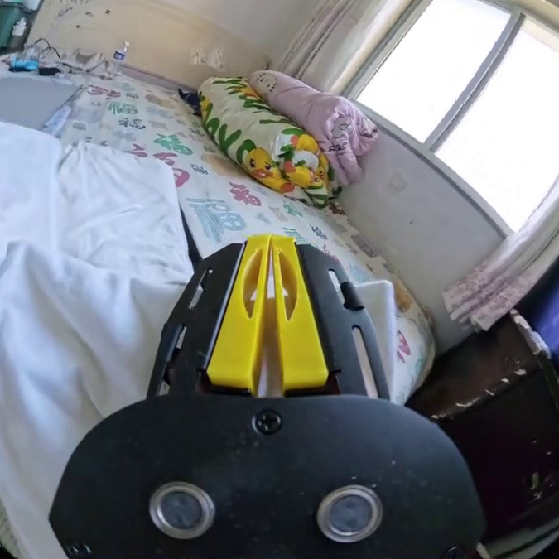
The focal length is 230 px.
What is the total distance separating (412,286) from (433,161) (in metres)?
0.870

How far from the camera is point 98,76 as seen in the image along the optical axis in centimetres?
97.5

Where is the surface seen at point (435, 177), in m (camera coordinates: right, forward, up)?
(1.055, 1.277, 0.642)

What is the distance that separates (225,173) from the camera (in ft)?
3.415

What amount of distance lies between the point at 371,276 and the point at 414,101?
4.888ft

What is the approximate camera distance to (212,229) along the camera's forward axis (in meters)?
0.708

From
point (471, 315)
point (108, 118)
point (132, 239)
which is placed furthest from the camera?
point (471, 315)

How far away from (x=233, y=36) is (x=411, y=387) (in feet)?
10.297

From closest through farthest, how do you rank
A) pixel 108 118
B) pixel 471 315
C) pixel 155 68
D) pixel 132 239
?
1. pixel 132 239
2. pixel 108 118
3. pixel 471 315
4. pixel 155 68

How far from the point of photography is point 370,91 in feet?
5.140

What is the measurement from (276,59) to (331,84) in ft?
2.958

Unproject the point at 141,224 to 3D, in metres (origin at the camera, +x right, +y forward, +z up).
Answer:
(-0.325, 0.484, 0.119)

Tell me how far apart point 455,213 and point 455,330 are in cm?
74.9

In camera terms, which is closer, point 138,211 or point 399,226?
point 138,211

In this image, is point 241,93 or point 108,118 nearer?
point 108,118

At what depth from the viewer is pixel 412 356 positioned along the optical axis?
38.27 inches

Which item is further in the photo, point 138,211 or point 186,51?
point 186,51

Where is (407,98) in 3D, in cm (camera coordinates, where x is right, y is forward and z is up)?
(106.7, 137.5, 142.3)

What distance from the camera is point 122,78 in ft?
3.855

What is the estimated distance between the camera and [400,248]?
1.516 m

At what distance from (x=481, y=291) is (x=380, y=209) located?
89.1 cm

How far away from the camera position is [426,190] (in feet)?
4.361

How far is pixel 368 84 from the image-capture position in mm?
1558
